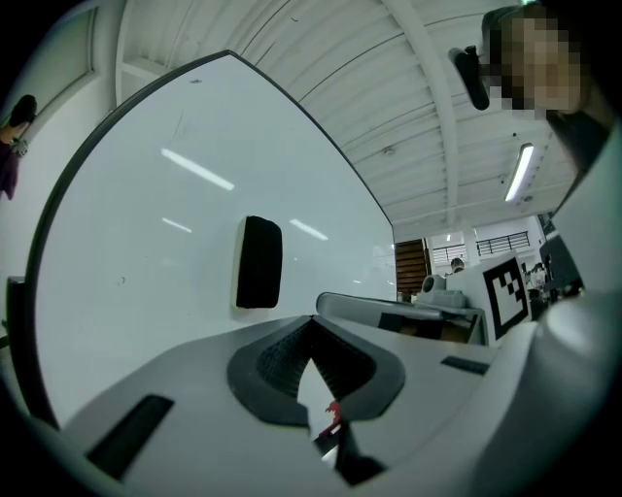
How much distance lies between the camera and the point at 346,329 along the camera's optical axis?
0.267ft

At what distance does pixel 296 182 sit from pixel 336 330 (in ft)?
0.938

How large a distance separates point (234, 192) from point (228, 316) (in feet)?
0.559

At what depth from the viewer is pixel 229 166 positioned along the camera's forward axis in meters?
0.190

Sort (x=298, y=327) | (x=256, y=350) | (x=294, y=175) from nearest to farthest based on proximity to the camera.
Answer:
(x=256, y=350) → (x=298, y=327) → (x=294, y=175)

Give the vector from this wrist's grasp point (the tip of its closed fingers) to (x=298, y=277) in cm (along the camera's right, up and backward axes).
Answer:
(-3.0, 0.0, -14.4)

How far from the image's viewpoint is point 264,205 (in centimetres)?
22.8

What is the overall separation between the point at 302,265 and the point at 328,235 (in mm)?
114

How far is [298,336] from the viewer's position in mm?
86

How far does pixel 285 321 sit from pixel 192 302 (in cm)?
12.2

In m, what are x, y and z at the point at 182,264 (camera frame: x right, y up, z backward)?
(-0.144, -0.020, -0.132)

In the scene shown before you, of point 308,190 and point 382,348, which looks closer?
point 382,348

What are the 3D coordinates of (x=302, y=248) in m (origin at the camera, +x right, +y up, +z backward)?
(-0.016, -0.004, -0.273)

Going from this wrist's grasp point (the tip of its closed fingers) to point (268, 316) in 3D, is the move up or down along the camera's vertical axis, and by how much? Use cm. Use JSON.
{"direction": "down", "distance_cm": 4.9}

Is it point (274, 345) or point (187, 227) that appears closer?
point (274, 345)

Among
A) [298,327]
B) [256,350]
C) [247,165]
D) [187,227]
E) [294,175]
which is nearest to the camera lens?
[256,350]

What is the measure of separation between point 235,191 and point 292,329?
19.9cm

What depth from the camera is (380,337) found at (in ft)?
0.232

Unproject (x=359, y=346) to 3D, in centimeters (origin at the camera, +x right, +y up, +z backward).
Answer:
(2.4, -4.9, -6.3)

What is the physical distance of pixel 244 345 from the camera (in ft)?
0.202

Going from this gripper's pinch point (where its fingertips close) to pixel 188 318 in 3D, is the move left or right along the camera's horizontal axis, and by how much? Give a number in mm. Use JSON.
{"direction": "left", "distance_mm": 144}

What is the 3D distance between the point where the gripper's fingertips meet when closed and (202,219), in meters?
0.173

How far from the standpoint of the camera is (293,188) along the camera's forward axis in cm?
28.3

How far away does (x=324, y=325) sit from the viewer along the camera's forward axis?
8.7cm

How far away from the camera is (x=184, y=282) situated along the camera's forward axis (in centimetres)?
13.0

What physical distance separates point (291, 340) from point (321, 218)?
28.2cm
